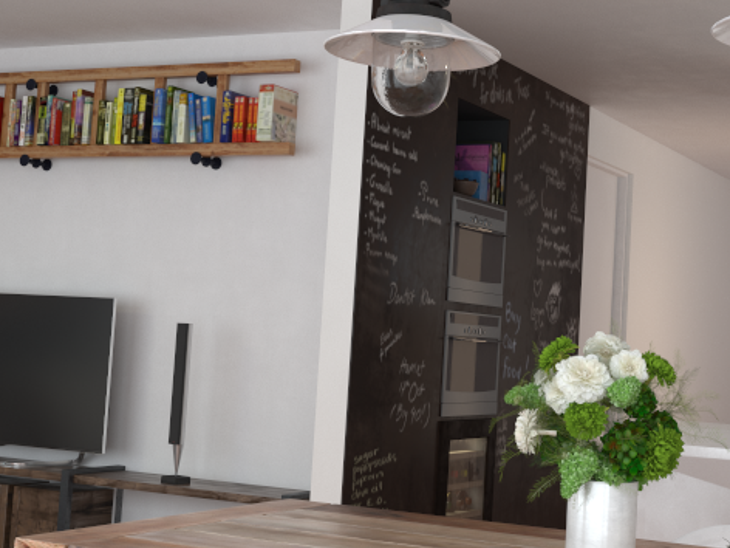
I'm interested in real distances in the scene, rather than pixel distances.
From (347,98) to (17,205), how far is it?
7.42 ft

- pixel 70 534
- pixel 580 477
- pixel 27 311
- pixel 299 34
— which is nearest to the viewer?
pixel 580 477

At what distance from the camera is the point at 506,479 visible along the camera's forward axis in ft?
21.7

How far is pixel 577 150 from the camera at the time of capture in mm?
7350

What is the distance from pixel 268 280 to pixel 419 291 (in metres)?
0.76

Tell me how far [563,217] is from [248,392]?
6.71 feet

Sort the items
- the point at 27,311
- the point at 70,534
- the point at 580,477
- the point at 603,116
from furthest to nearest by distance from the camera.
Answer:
the point at 603,116
the point at 27,311
the point at 70,534
the point at 580,477

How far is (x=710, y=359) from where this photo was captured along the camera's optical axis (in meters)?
9.82

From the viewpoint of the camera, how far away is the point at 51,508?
20.6 ft

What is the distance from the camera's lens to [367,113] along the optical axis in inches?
210

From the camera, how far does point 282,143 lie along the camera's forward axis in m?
5.99

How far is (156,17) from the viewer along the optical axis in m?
6.10

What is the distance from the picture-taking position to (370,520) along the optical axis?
3121 millimetres

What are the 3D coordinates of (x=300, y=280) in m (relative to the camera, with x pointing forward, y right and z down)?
(6.07, -0.28, 0.03)

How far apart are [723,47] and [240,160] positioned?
87.3 inches

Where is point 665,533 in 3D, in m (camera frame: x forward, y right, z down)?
(4.26, 0.94, 0.81)

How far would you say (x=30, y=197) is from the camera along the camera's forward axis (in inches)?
271

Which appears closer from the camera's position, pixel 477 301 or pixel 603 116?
pixel 477 301

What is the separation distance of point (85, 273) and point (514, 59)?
228 centimetres

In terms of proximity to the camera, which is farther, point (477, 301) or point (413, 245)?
point (477, 301)

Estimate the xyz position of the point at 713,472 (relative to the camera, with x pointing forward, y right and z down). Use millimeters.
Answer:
(4199, 1079, 615)

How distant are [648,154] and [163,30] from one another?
3.44 m

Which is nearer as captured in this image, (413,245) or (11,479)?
(413,245)
